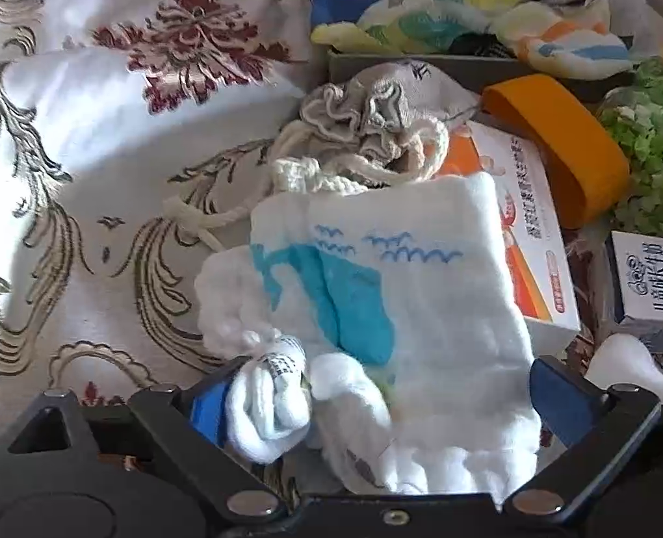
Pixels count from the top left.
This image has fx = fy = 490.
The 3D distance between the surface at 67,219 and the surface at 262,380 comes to 0.150 m.
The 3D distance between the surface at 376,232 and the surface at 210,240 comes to 0.092 m.
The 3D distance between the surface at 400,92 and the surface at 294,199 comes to 0.061 m.
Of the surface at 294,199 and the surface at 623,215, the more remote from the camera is the surface at 623,215.
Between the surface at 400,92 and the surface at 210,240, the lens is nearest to the surface at 400,92.
